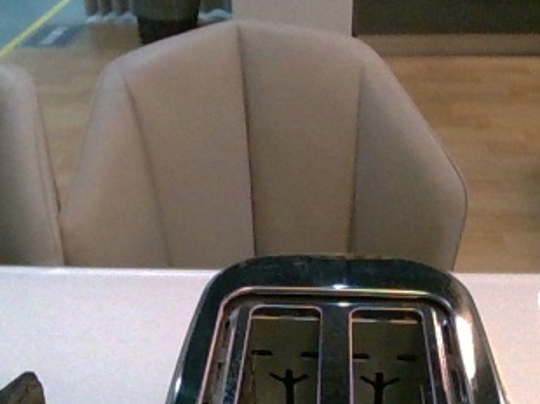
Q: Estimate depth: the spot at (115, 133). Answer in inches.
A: 33.0 inches or so.
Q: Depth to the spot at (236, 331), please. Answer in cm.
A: Roughly 36.3 centimeters.
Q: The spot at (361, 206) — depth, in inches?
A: The spot at (361, 206) sits about 36.4 inches away.
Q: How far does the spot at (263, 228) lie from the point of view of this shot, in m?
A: It's roughly 0.946 meters from the lens.
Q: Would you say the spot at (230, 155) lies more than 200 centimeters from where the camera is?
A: No.
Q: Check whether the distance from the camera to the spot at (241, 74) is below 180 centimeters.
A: Yes.
